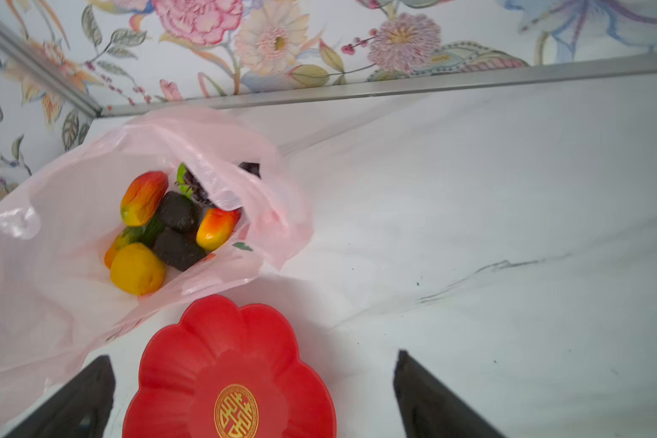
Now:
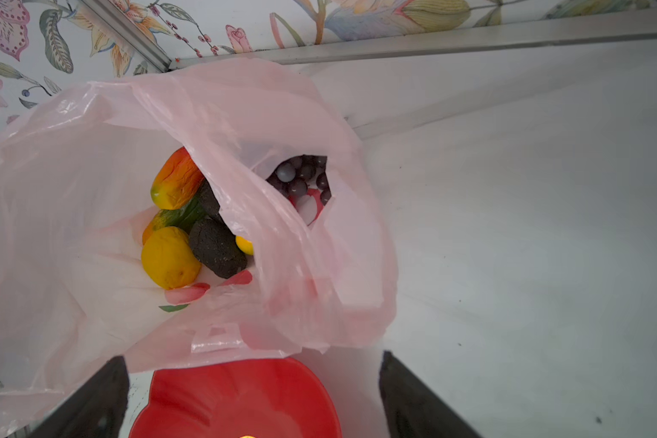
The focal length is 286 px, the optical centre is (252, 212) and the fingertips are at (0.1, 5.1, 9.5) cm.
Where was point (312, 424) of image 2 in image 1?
[275, 348]
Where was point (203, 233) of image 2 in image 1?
[169, 239]
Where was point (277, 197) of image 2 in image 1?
[249, 175]
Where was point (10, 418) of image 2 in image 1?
[44, 377]
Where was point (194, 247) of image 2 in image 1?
[162, 252]
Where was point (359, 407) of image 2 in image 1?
[303, 328]
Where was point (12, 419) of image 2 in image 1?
[46, 378]
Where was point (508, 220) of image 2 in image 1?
[365, 194]
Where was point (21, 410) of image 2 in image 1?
[53, 369]
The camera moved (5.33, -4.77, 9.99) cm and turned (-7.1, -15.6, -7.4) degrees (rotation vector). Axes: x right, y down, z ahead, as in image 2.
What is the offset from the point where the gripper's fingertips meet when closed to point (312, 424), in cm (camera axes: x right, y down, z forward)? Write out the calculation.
Same point in image 1: (275, 348)
Lens distortion: small
With the camera's turn undone = (275, 348) rotated by (7.1, 15.6, 7.4) degrees = (338, 319)
Parallax in y = 319 - 424 = -105 px
Pixels from centre = 319 - 212 = 107 px
Depth = (focal length · move down - pixels from centre · move ahead) / parallax = (286 · (-4.77) - 107 · 9.99) / (-105) = (-1364.22 - 1068.93) / (-105) = -2433.15 / (-105) = 23.2 cm
Right of the camera ≈ 4.8 cm
Down from the camera ≈ 16.1 cm
Offset = (right, down, depth) - fingertips = (4.8, 16.1, 23.2) - (0.1, 5.1, 9.5) = (4.7, 11.0, 13.7) cm
Between the fingers? no
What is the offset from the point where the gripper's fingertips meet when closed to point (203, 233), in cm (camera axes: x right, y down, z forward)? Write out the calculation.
Same point in image 1: (169, 239)
Lens distortion: small
With the camera's turn undone = (169, 239) rotated by (7.1, 15.6, 7.4) degrees = (249, 197)
Parallax in x = 249 - 203 = 46 px
Pixels from centre = 249 - 252 = -3 px
Depth = (focal length · move right - pixels from centre · move ahead) / parallax = (286 · 5.33 - (-3) · 9.99) / 46 = (1524.38 - (-29.97)) / 46 = 1554.35 / 46 = 33.8 cm
Right of the camera ≈ -5.7 cm
Down from the camera ≈ 2.3 cm
Offset = (right, down, depth) - fingertips = (-5.7, 2.3, 33.8) - (0.1, 5.1, 9.5) = (-5.8, -2.8, 24.3) cm
Between the fingers? no
